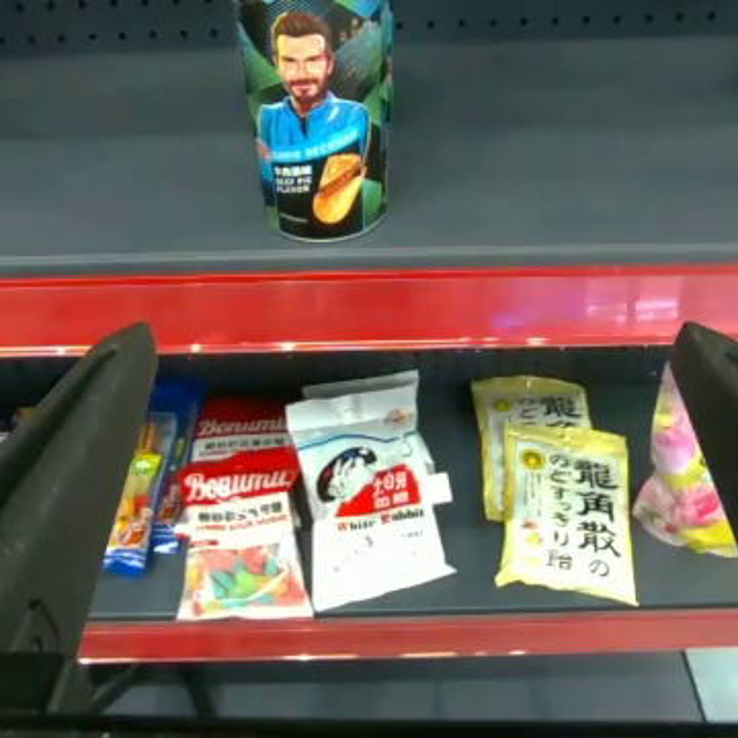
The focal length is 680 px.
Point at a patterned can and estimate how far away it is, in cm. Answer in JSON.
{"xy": [316, 42], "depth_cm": 27.4}
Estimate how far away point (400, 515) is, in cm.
67.3
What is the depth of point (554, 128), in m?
0.433
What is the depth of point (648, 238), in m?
0.341
